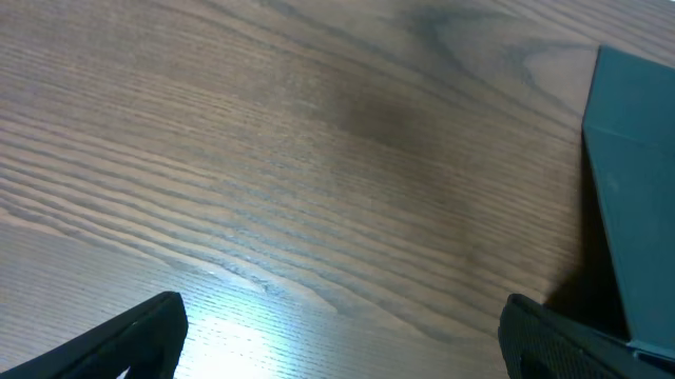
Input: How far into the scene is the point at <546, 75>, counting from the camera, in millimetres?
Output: approximately 299 millimetres
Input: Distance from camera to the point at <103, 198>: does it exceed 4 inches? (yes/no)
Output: yes
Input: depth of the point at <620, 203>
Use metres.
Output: approximately 0.256 metres
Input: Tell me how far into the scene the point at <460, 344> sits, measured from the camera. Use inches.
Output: approximately 10.8 inches
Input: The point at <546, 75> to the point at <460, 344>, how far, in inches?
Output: approximately 9.6 inches
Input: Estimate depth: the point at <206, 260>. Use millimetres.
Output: approximately 265 millimetres
